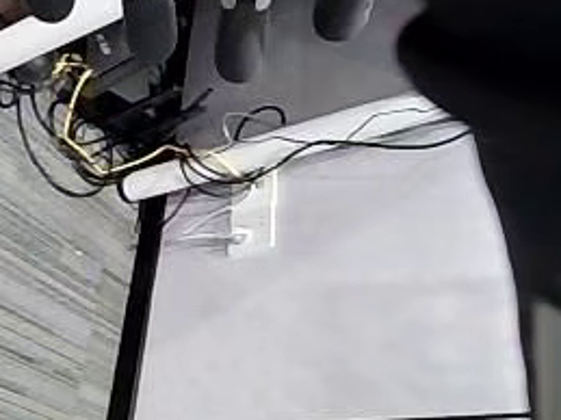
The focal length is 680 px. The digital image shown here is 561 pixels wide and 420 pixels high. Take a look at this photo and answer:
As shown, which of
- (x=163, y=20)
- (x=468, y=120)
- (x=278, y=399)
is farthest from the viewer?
(x=278, y=399)

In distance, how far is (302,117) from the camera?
1080 millimetres

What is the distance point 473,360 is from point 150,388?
1.443 feet

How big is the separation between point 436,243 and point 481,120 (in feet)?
2.852

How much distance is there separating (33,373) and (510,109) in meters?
0.965

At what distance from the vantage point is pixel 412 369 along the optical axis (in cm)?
85.4

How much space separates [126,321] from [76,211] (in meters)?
0.191

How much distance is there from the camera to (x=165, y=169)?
1035 millimetres

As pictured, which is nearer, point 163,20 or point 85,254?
point 163,20

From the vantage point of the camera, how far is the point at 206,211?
3.547ft

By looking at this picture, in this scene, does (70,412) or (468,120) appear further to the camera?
(70,412)

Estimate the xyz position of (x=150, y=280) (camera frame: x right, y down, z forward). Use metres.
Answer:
(-0.211, 0.111, 1.066)

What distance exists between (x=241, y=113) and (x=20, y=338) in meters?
0.504

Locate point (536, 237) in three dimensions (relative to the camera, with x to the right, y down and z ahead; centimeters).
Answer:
(2.6, 0.2, 7.4)

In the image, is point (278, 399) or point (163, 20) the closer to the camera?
point (163, 20)

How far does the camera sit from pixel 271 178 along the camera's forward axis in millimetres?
1068

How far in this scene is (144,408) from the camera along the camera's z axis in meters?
0.964

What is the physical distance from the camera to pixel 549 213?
70mm

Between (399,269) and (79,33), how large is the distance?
0.519 meters

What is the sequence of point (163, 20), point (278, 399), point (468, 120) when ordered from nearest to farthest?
1. point (468, 120)
2. point (163, 20)
3. point (278, 399)

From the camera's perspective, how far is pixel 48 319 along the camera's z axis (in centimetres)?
96.4

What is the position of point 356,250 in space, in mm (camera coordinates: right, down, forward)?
(100, 52, 957)

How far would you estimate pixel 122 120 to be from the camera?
1056 mm
